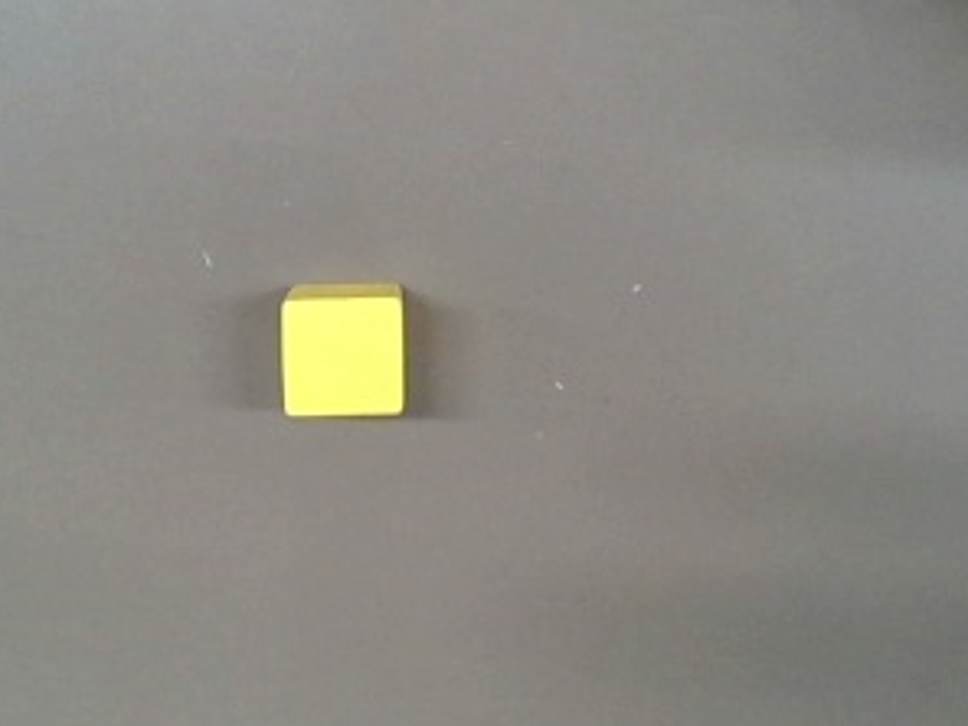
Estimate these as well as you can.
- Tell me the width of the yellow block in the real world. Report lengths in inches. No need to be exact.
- about 2 inches
